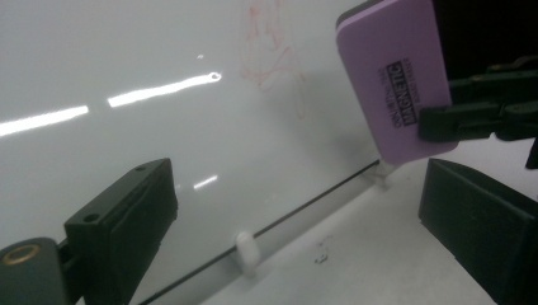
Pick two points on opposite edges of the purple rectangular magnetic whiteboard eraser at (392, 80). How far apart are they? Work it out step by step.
Physical size ≈ 5.2 cm
Endpoints: (354, 88), (445, 70)
Apparent size = √((445 − 354)² + (88 − 70)²) = 93 px
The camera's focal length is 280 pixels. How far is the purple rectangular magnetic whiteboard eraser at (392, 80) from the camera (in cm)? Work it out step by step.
Distance from the camera = focal length × physical size / apparent size = 280 × 5.2 / 93 = 15.7 cm
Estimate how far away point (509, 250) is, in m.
0.06
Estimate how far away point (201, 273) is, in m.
0.19
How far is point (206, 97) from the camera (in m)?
0.18
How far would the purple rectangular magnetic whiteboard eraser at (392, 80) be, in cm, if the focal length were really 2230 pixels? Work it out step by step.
Distance from the camera = focal length × physical size / apparent size = 2230 × 5.2 / 93 = 124.7 cm
